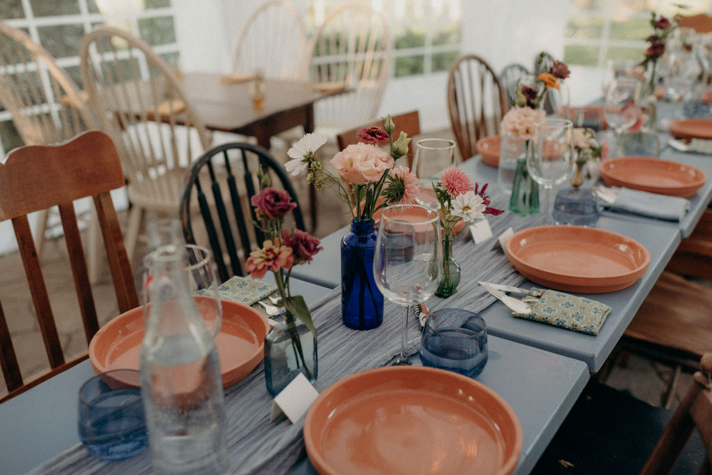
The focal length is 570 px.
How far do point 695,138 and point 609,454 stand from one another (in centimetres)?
142

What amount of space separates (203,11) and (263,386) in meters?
3.38

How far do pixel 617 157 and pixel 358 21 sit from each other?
3.35 metres

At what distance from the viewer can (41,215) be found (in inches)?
100

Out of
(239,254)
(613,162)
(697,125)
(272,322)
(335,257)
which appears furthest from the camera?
(239,254)

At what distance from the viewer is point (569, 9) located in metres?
5.42

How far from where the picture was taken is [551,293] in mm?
1048

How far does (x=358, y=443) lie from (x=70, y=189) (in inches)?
31.8

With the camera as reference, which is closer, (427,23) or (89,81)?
(89,81)

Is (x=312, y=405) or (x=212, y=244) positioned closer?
(x=312, y=405)

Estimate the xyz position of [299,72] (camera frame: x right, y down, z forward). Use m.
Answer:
(-0.34, -0.98, 3.39)

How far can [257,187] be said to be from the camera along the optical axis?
2.16 metres

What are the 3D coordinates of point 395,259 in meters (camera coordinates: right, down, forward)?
(0.05, 0.03, 0.76)

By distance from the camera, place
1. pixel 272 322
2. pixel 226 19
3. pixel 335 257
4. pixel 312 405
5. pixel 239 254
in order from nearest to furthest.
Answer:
pixel 312 405
pixel 272 322
pixel 335 257
pixel 239 254
pixel 226 19

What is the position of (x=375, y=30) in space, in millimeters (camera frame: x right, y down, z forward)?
(155, -1633, 4484)

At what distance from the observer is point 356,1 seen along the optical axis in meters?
3.71

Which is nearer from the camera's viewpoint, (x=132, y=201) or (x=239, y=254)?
(x=132, y=201)

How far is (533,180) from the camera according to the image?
143 cm

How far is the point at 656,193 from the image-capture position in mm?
1555

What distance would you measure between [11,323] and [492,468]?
7.34ft

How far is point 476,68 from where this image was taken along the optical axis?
18.1 feet

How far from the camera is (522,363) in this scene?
874 millimetres

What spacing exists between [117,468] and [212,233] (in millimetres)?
788
